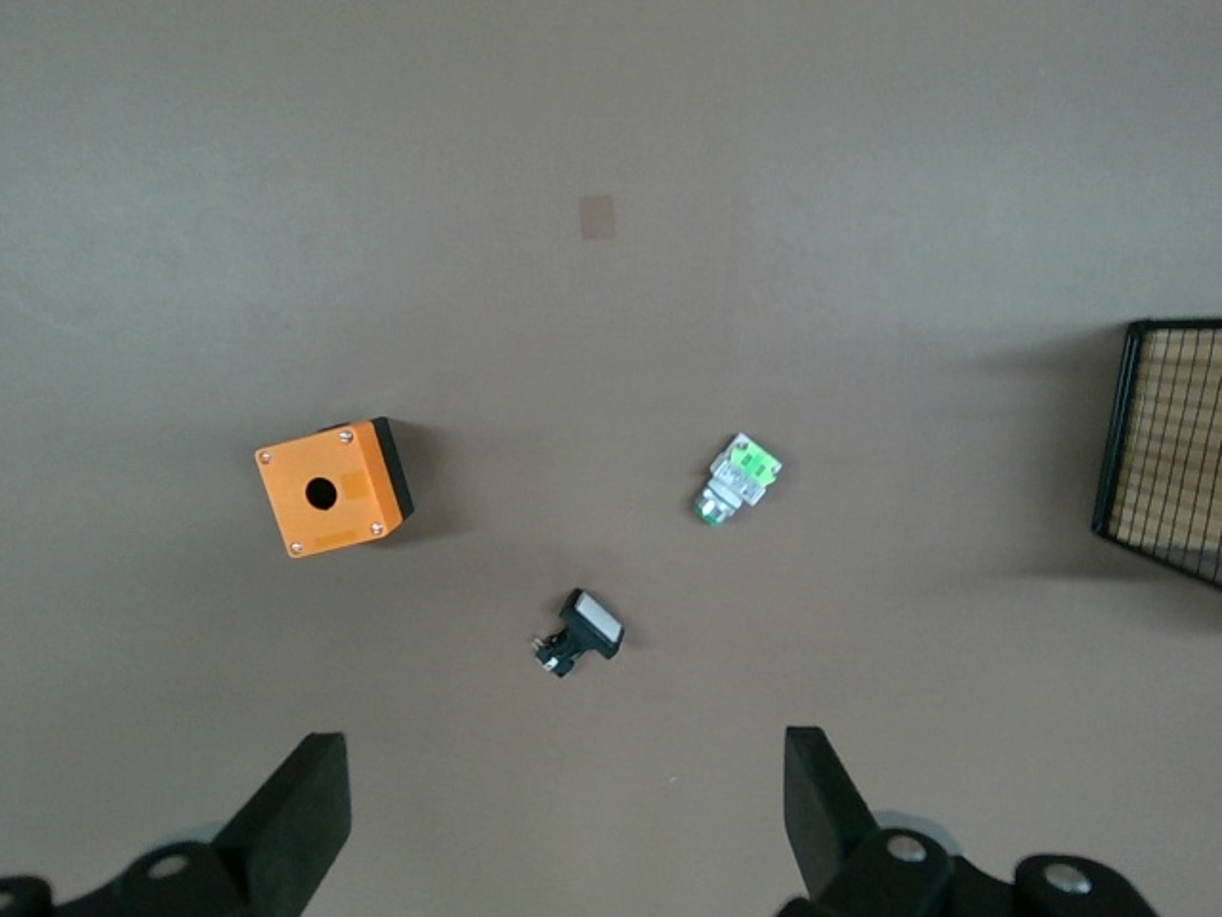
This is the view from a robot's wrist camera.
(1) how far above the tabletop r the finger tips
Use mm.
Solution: 386 millimeters
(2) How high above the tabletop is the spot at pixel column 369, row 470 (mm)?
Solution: 61 millimeters
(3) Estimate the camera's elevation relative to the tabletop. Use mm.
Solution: 535 millimeters
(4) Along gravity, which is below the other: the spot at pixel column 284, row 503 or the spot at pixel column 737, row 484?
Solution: the spot at pixel column 737, row 484
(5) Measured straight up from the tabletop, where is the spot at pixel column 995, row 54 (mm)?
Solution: 0 millimeters
